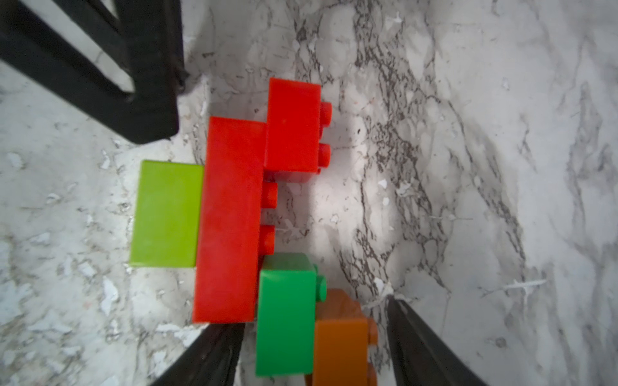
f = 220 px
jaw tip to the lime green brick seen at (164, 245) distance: 64 mm
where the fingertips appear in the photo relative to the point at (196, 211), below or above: below
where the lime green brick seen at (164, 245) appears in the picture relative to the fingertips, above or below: above
